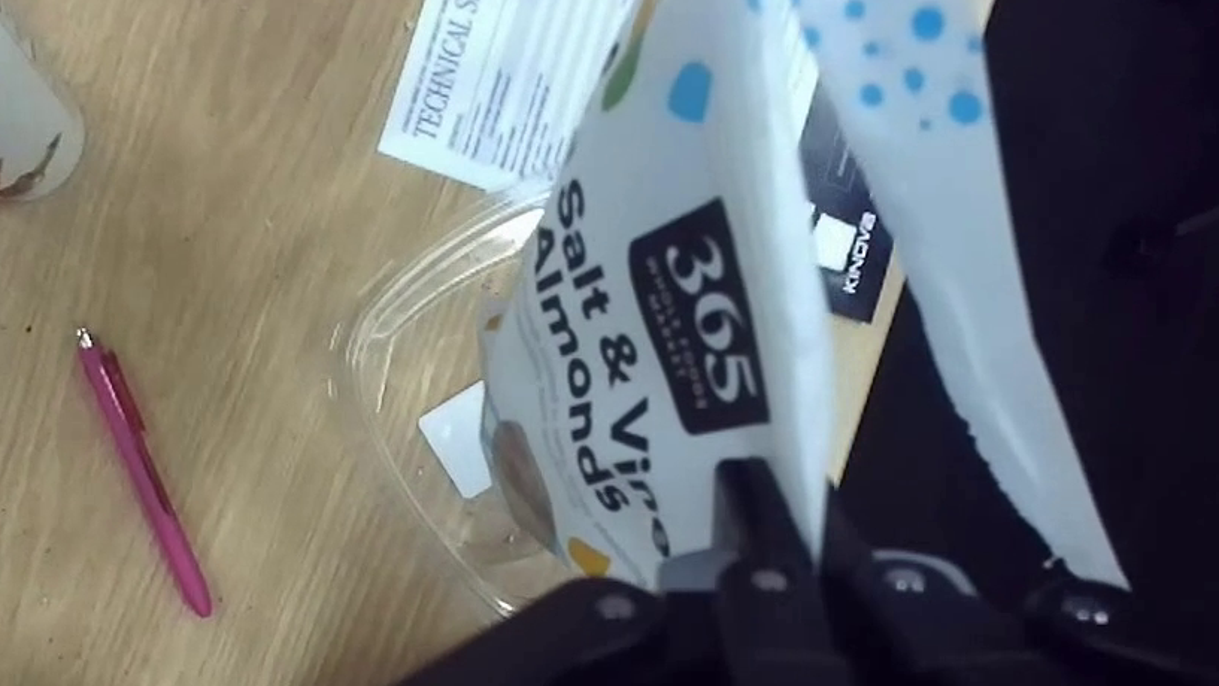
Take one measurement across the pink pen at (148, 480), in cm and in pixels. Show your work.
Real size ~ 14.0 cm
Edge pixels: (84, 328), (207, 616)
Apparent size = sqrt((207 - 84)**2 + (616 - 328)**2) = 313 px
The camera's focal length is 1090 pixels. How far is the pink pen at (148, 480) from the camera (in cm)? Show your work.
Depth = focal length * real size / apparent size = 1090 * 14.0 / 313 = 48.8 cm
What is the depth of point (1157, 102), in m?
1.579
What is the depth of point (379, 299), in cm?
52.1
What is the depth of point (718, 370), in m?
0.165
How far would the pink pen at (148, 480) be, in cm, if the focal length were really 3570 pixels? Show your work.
Depth = focal length * real size / apparent size = 3570 * 14.0 / 313 = 159.7 cm
